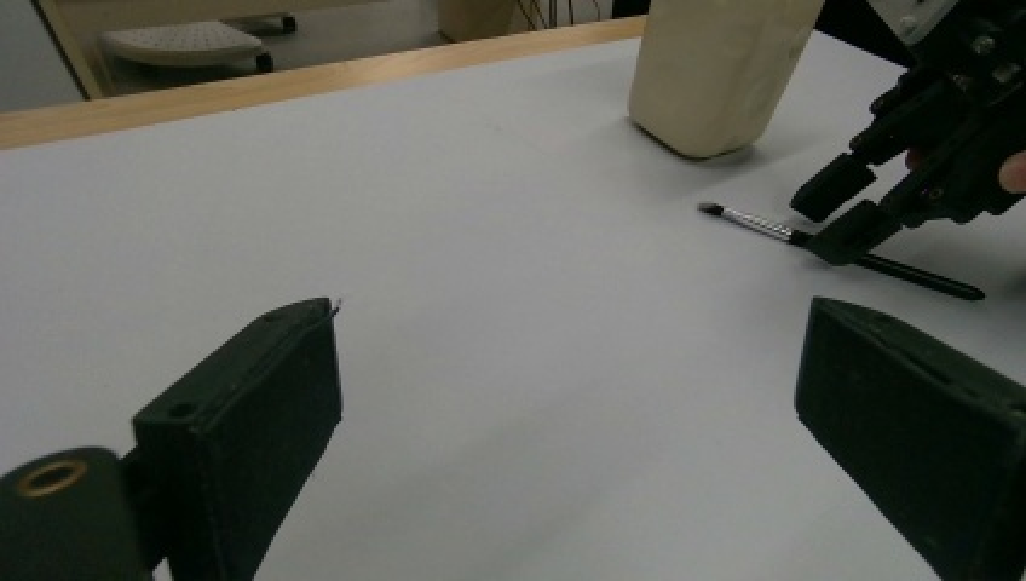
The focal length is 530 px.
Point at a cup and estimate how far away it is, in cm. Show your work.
Position in the image: (715, 73)
Edge pixels: (635, 79), (790, 79)
Span in the image = 790 - 635 = 155 px
Physical span ≈ 9.7 cm
Depth = focal length * physical span / span in the image = 530 * 9.7 / 155 = 33.2 cm
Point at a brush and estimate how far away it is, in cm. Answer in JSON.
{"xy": [756, 223], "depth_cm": 30.9}
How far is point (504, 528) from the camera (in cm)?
17.5
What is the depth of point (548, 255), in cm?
27.7
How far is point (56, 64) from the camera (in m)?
1.09
